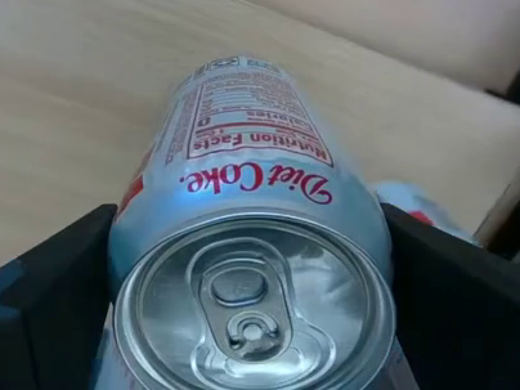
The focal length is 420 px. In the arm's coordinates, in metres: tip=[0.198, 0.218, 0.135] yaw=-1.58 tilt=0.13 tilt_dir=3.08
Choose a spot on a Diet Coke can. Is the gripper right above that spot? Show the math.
Diet Coke can: at (246, 254)
Spot straight below the gripper: (250, 229)
Gap right in the picture ~ -0.003 m
Gap up in the picture ~ 0.011 m (as if seen from straight overhead; perspective puts the point's pixel below the landing spot)
Picture right, in the arm's axes = (cos(yaw), sin(yaw)) = (cos(-1.58), sin(-1.58)) = (-0.009, -1.000)
Picture up, in the arm's axes = (-sin(yaw), cos(yaw)) = (1.000, -0.009)
Move = gap right * picture right + gap up * picture up = -0.003 * (-0.009, -1.000) + 0.011 * (1.000, -0.009) = (0.011, 0.003) m
Goal = tip + move = (0.198, 0.218) + (0.011, 0.003) = (0.209, 0.221) m
Length of the move = sqrt(0.011**2 + 0.003**2) = 0.011 m
Lined up (within 0.02 m)? 0.011 < 0.02, so yes
